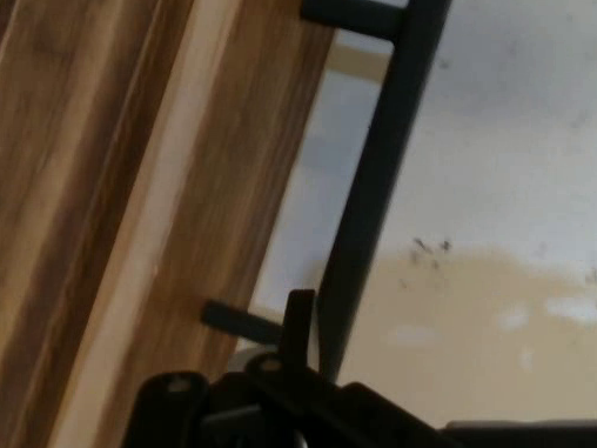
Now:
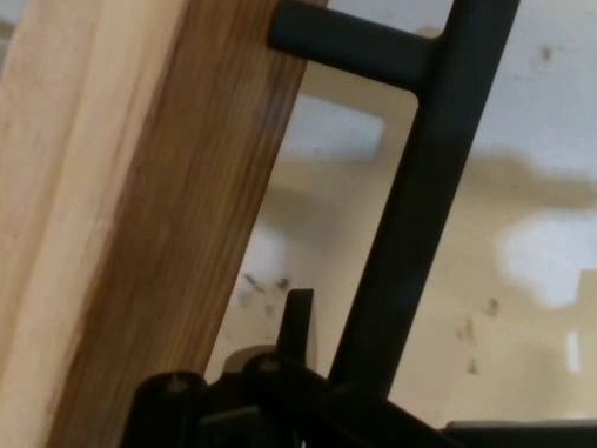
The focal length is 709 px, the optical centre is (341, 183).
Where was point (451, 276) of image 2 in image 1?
[571, 226]
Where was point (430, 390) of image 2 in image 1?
[558, 312]
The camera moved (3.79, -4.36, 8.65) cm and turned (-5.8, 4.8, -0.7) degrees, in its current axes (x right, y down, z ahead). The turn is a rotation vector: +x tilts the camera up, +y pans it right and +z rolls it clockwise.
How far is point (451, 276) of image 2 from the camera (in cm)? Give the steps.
In image 1: (571, 226)
Lens distortion: small
With the camera's turn undone = (571, 226) rotated by (5.8, -4.8, 0.7) degrees = (507, 156)
Disparity in y = 156 − 276 = -120 px
Pixels from centre = 156 − 183 = -27 px
Depth = (focal length × move down − pixels from centre × move ahead) ÷ disparity = (709 × (-4.36) − (-27) × 8.65) ÷ (-120) = (-3091.24 − (-233.55)) ÷ (-120) = -2857.69 ÷ (-120) = 23.8 cm
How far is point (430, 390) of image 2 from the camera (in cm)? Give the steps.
In image 1: (558, 312)
Lens distortion: small
With the camera's turn undone = (558, 312) rotated by (5.8, -4.8, 0.7) degrees = (491, 239)
Disparity in y = 239 − 390 = -151 px
Pixels from centre = 239 − 183 = 56 px
Depth = (focal length × move down − pixels from centre × move ahead) ÷ disparity = (709 × (-4.36) − 56 × 8.65) ÷ (-151) = (-3091.24 − 484.4) ÷ (-151) = -3575.64 ÷ (-151) = 23.7 cm
